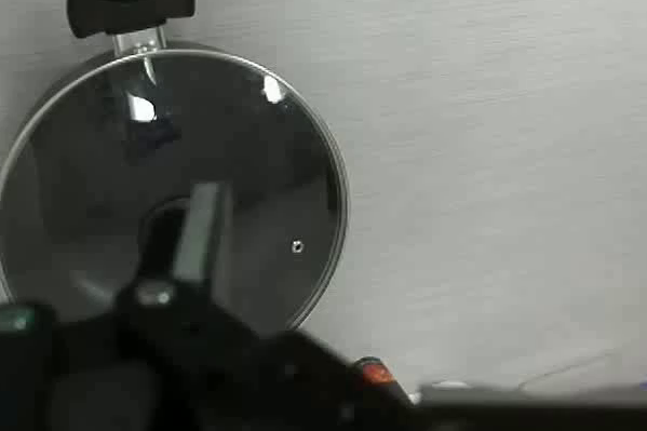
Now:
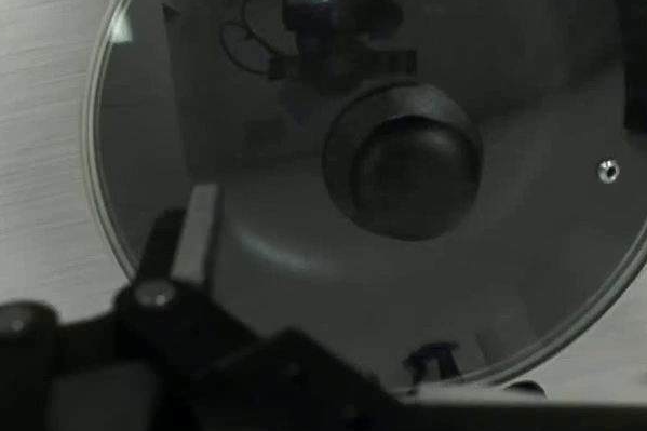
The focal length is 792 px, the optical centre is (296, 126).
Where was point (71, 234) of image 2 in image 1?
out of view
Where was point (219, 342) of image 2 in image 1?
on the gripper
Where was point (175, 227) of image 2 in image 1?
on the gripper
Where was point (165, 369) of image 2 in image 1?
on the gripper
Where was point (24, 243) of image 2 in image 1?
out of view
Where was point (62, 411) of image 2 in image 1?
on the gripper
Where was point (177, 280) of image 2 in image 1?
on the gripper
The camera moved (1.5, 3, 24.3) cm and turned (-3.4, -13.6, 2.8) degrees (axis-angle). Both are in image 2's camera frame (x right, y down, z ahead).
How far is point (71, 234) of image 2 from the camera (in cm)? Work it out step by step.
Same point in image 1: out of view, so can't triangulate
Depth ≈ 45.2 cm
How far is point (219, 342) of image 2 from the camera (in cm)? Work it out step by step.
Same point in image 1: it moves with the camera, so can't triangulate
Depth ≈ 10.4 cm
